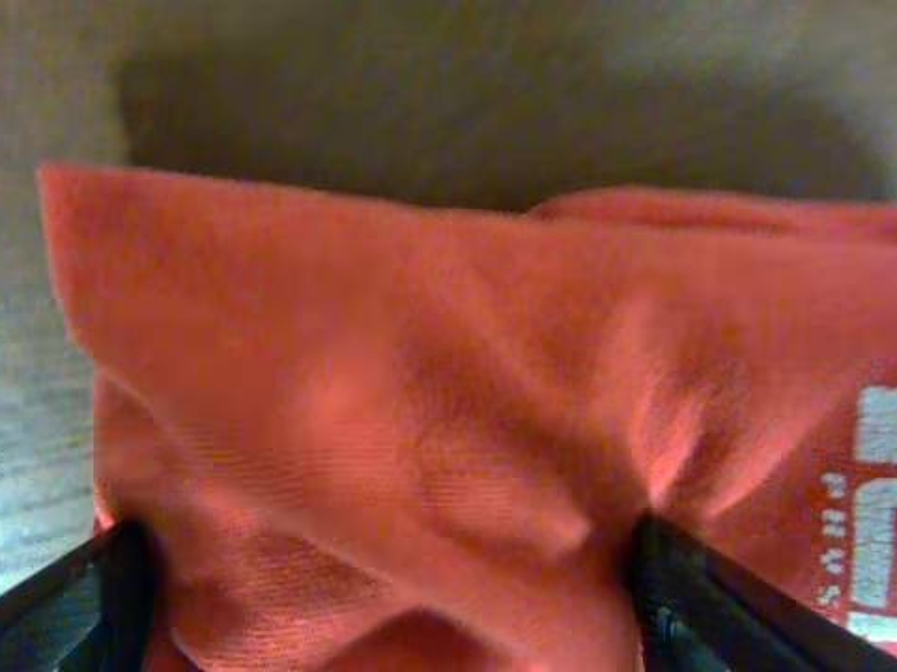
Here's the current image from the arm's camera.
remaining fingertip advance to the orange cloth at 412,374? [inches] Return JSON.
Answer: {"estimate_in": 0.3}
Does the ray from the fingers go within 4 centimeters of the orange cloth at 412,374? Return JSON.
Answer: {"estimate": true}
